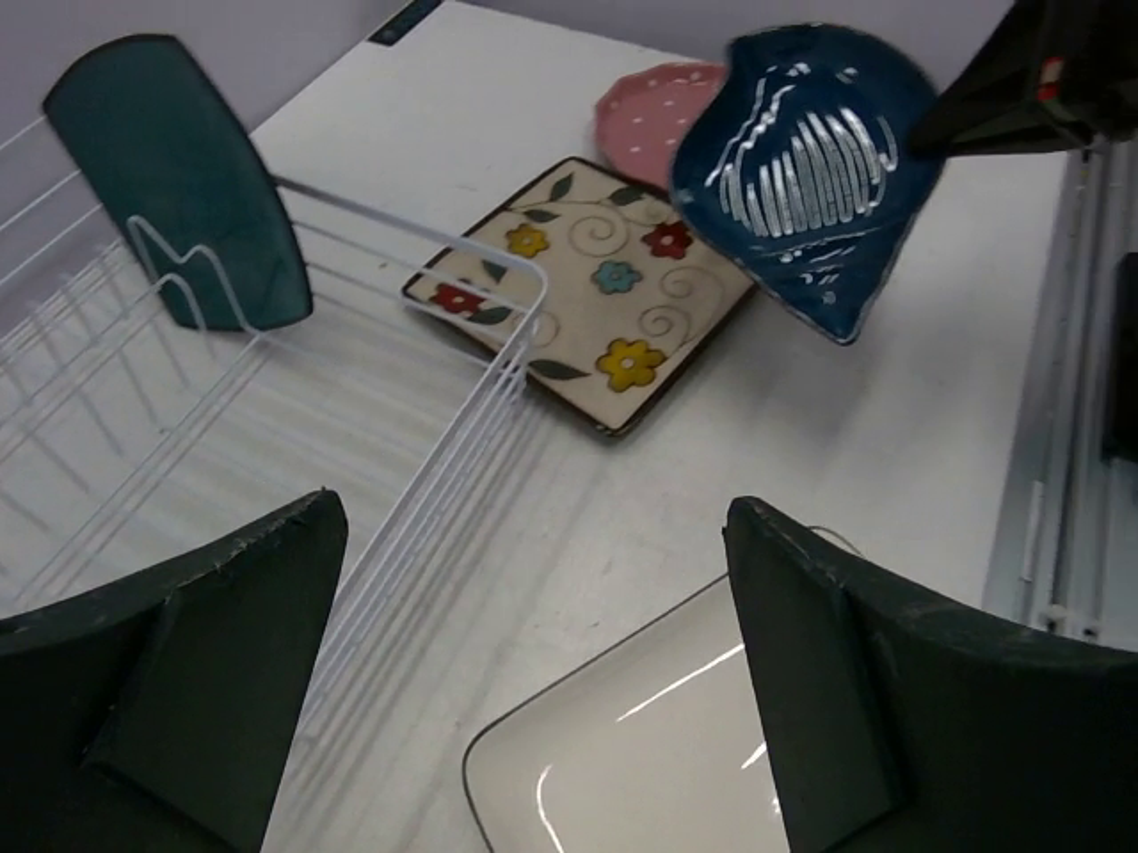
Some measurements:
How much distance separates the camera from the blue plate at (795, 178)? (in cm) Approximately 41.1 cm.
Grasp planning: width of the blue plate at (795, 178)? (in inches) Approximately 5.5 in.
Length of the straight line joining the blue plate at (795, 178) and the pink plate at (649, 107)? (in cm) Approximately 29.5 cm.
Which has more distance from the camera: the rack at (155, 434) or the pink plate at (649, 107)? The pink plate.
